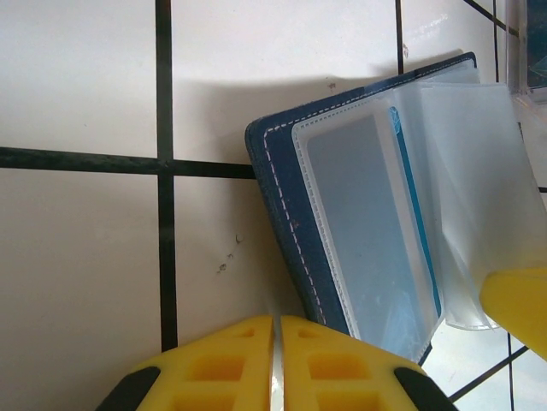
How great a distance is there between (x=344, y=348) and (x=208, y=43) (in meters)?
0.082

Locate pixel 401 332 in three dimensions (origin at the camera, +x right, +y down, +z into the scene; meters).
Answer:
(0.043, 0.042, 0.113)

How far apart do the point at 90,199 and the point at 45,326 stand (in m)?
0.026

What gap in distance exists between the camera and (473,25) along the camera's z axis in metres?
0.183

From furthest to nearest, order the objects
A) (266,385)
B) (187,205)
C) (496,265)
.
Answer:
(496,265), (187,205), (266,385)

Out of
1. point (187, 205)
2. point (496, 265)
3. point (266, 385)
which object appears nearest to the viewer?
point (266, 385)

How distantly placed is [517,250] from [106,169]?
0.150 m

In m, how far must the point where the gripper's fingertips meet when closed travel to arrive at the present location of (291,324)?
0.013

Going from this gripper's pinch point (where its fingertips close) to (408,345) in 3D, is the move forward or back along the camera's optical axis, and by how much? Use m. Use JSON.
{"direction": "forward", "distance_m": 0.022}

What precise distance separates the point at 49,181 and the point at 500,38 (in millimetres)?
249

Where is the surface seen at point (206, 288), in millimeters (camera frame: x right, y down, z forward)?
(-17, 21, 87)

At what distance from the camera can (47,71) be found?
0.223 ft

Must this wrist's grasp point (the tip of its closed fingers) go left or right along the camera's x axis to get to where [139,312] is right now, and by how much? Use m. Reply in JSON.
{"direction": "left", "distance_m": 0.032}

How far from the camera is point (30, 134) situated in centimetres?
6.6

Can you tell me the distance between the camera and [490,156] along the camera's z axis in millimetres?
139

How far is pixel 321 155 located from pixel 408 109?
55 millimetres

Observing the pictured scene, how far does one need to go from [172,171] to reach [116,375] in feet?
0.155

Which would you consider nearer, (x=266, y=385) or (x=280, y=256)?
(x=266, y=385)

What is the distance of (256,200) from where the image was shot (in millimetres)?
96

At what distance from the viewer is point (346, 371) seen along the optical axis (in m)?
0.071

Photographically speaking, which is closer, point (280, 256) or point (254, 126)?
point (254, 126)

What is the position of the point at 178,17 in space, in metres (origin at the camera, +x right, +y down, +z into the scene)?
(-0.024, -0.048, 0.084)

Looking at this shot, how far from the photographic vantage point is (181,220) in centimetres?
8.3

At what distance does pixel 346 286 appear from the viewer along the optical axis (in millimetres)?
94

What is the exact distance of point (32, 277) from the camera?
0.214ft

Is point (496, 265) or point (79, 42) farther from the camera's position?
point (496, 265)

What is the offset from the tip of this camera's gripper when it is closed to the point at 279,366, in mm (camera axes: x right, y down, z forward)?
(1, 11, 2)
